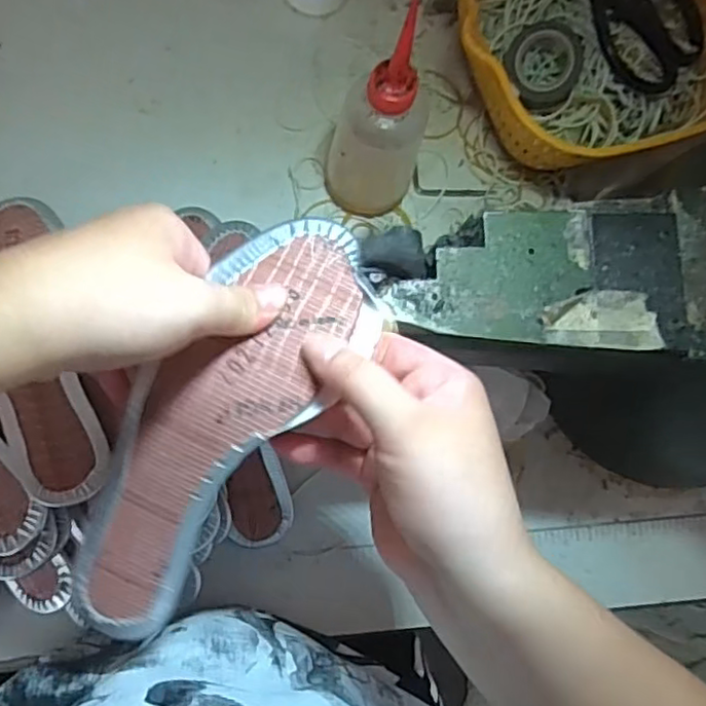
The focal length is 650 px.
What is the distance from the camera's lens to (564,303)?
32.7cm

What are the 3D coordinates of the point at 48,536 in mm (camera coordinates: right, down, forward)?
(-190, 115, 377)

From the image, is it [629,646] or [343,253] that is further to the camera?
[343,253]

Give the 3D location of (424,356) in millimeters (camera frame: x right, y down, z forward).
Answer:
(31, 3, 307)

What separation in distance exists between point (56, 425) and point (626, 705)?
1.073ft

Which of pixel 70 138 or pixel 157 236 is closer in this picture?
pixel 157 236

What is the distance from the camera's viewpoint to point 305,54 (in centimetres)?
53.6

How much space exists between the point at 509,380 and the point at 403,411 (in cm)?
25.4

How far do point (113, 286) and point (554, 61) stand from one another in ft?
1.34

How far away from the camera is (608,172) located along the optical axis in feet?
1.77

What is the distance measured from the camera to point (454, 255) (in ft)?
1.08

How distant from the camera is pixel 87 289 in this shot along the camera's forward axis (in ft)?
0.73

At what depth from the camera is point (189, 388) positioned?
289 mm

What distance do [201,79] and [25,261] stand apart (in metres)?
0.35

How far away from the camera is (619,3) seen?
1.704 ft

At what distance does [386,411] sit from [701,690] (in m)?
0.18

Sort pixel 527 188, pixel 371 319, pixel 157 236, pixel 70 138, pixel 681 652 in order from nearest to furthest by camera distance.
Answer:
pixel 157 236 → pixel 371 319 → pixel 70 138 → pixel 527 188 → pixel 681 652

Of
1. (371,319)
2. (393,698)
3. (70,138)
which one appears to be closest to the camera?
(371,319)

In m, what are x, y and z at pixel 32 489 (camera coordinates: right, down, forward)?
(-0.191, 0.081, 0.361)

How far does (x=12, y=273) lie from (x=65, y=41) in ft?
1.22

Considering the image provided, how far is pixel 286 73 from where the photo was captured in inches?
20.96

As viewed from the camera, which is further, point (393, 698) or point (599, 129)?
point (599, 129)

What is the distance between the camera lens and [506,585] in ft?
0.82
